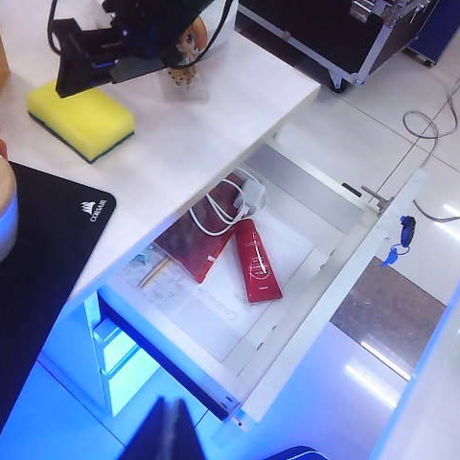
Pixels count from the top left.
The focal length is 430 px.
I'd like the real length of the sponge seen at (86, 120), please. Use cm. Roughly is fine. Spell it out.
Eleven centimetres.
